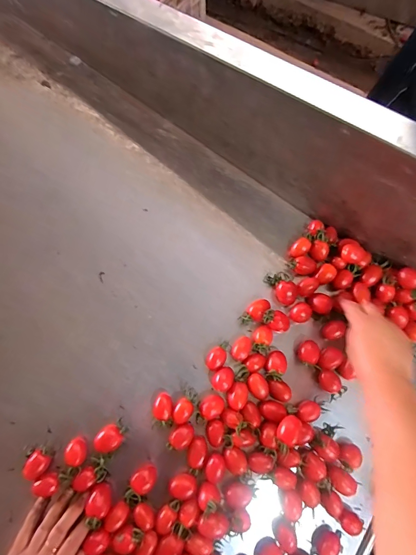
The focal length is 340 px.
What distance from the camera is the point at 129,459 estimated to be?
45.3 cm

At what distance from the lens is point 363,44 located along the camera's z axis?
141.9 centimetres

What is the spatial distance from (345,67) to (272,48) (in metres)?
0.326

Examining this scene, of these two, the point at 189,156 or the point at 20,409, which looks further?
the point at 189,156

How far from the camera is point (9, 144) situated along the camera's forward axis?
518 millimetres

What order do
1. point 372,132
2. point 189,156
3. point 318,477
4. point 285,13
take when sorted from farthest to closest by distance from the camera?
point 285,13
point 189,156
point 318,477
point 372,132

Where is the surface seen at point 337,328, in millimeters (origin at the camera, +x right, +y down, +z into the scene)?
(187, 73, 487)

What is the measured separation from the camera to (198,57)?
41.0cm

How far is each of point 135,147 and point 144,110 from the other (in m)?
0.074

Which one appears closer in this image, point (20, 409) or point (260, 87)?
point (260, 87)

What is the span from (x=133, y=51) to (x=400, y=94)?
14.40 inches

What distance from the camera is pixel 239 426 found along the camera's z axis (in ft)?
1.455

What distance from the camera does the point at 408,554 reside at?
0.251m

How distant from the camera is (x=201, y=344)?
0.502m

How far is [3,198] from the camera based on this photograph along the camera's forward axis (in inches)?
19.73

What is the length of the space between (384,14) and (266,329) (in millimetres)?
1599

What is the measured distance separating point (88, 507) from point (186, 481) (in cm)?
12.1

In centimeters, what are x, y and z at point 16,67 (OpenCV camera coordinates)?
(-30.8, -33.9, 54.3)

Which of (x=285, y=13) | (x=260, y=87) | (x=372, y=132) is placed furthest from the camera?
(x=285, y=13)

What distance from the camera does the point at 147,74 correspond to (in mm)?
491

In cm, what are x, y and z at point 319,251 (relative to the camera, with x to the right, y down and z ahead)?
(17.1, -4.1, 51.9)

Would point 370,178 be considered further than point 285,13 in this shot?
No

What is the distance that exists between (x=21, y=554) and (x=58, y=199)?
459mm
